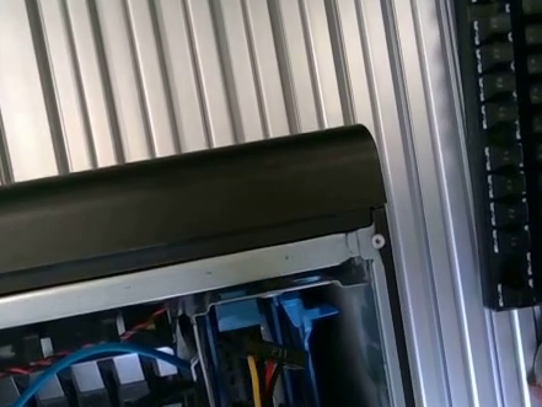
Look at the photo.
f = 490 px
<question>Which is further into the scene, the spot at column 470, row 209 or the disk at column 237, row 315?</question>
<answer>spot at column 470, row 209</answer>
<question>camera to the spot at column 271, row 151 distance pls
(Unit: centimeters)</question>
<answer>17.5</answer>
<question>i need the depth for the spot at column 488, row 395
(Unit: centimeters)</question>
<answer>37.0</answer>
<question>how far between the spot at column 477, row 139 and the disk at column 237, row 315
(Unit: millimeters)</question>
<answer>246</answer>
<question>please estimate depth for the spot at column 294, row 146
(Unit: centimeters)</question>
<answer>17.7</answer>
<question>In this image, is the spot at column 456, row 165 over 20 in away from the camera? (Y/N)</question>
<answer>N</answer>
